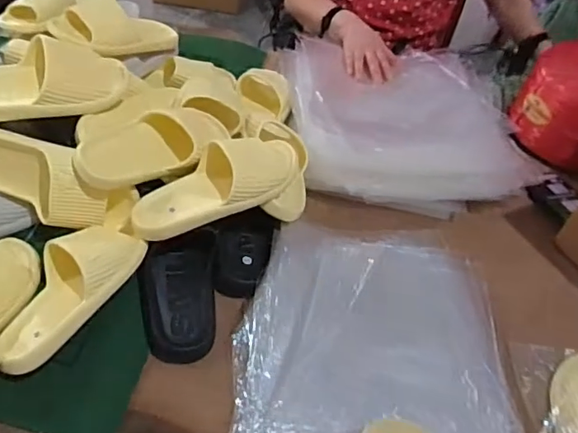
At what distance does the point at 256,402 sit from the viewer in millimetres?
585

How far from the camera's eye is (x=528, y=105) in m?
0.917

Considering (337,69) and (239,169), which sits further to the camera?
(337,69)

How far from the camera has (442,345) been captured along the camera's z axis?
2.101 ft

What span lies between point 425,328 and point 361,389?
4.62 inches

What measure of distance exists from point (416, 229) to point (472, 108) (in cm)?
23.9

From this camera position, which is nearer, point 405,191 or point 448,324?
point 448,324

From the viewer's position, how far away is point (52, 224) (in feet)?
2.128

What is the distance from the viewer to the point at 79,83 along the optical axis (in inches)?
26.98

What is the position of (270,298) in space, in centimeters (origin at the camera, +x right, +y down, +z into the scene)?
(-2.6, 10.7, 65.3)

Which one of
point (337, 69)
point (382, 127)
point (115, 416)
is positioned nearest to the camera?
point (115, 416)

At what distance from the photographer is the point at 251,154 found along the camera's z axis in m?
0.682

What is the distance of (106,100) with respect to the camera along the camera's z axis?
0.715 m

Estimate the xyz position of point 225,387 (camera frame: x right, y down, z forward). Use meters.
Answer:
(-0.077, 0.206, 0.595)

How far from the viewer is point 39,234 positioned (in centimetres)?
66.1

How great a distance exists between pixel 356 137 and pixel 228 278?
0.936 feet

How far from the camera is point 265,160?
692 millimetres

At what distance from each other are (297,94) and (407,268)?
38.5cm

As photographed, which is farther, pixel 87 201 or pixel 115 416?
pixel 87 201

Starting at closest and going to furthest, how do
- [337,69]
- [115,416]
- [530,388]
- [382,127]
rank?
1. [115,416]
2. [530,388]
3. [382,127]
4. [337,69]

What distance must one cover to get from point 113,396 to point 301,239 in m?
0.318

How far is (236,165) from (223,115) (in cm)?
17.3

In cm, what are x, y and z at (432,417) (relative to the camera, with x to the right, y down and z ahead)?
(15.8, 22.7, 57.6)
